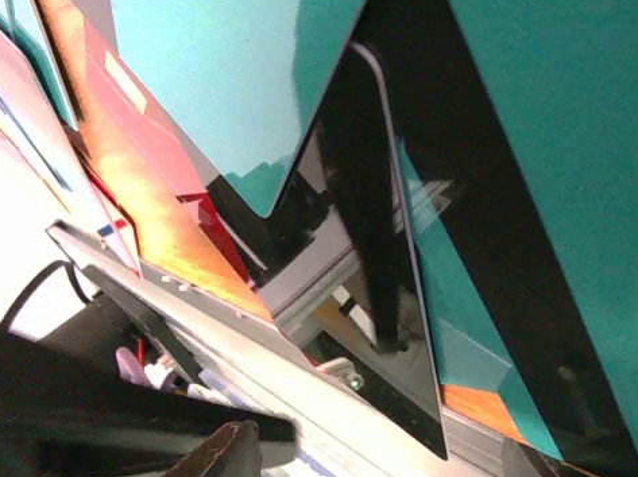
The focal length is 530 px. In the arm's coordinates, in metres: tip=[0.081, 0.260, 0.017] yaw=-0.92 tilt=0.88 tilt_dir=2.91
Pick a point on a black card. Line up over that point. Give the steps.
Black card: at (395, 293)
Where the gripper would land: (418, 409)
Offset right in the image: about -0.006 m
Offset up in the image: about 0.035 m
Image right, in the arm's axes = (cos(yaw), sin(yaw)) = (cos(-0.92), sin(-0.92)) = (0.606, -0.796)
Image up, in the arm's axes = (-sin(yaw), cos(yaw)) = (0.796, 0.606)
Move = offset right * image right + offset up * image up = -0.006 * (0.606, -0.796) + 0.035 * (0.796, 0.606) = (0.024, 0.026) m
Target = tip + move = (0.081, 0.260) + (0.024, 0.026) = (0.105, 0.286) m
Distance to move = sqrt(0.024^2 + 0.026^2) = 0.035 m
Lined up to begin with (within 0.02 m)? 0.035 >= 0.02, so no
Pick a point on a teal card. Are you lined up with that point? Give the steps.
Teal card: at (625, 144)
Where the gripper would land: (418, 409)
Offset right in the image: about 0.013 m
Offset up in the image: about 0.073 m
Image right, in the arm's axes = (cos(yaw), sin(yaw)) = (cos(-0.92), sin(-0.92)) = (0.606, -0.796)
Image up, in the arm's axes = (-sin(yaw), cos(yaw)) = (0.796, 0.606)
Move = offset right * image right + offset up * image up = 0.013 * (0.606, -0.796) + 0.073 * (0.796, 0.606) = (0.066, 0.034) m
Target = tip + move = (0.081, 0.260) + (0.066, 0.034) = (0.147, 0.294) m
Distance to move = sqrt(0.066^2 + 0.034^2) = 0.074 m
Lined up (within 0.02 m)? 0.074 >= 0.02, so no
